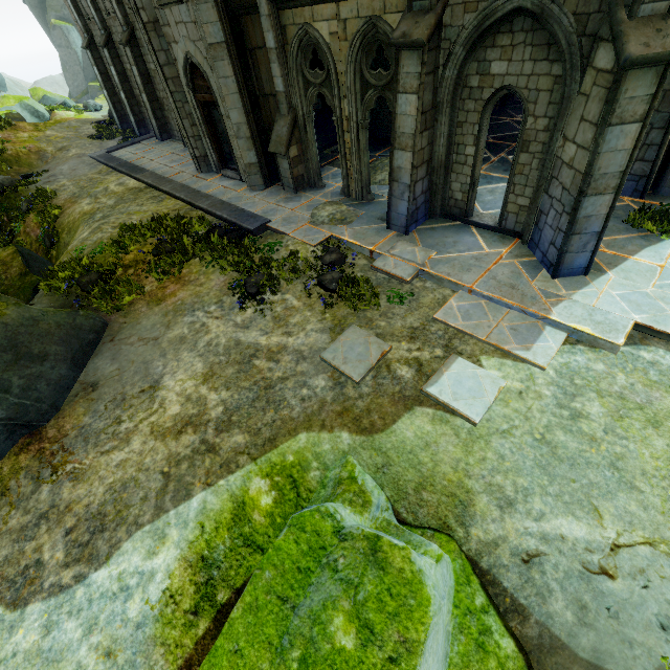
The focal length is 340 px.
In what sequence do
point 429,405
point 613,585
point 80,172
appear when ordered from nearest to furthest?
point 613,585, point 429,405, point 80,172

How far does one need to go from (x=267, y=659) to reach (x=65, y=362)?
7.08m

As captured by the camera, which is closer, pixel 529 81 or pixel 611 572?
pixel 611 572

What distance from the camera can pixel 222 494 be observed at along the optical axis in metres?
5.25

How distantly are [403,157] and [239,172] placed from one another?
25.3 feet

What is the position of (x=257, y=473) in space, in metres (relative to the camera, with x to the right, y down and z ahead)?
(-1.26, 2.24, 5.41)

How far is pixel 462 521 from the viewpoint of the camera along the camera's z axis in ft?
14.6

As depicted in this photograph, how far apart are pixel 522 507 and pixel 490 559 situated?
2.60ft

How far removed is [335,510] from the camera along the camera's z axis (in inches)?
172

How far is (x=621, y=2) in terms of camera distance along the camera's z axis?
4680 millimetres

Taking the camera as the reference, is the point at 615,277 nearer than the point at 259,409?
No

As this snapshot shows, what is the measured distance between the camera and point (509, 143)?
486 inches

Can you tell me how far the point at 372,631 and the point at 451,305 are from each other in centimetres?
564

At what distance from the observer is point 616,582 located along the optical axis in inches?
153

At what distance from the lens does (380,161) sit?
40.0 feet

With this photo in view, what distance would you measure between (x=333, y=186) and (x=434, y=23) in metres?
5.90

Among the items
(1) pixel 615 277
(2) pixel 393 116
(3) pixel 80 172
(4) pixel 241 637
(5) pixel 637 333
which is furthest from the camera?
(3) pixel 80 172

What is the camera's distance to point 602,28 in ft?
16.6

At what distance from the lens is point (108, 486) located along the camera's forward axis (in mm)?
5555

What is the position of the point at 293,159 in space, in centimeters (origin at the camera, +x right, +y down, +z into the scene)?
(-137, -580, 1108)

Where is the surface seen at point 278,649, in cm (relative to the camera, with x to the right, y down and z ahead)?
(-54, 302, 322)

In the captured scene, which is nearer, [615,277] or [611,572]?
[611,572]

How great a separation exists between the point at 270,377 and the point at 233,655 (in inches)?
164
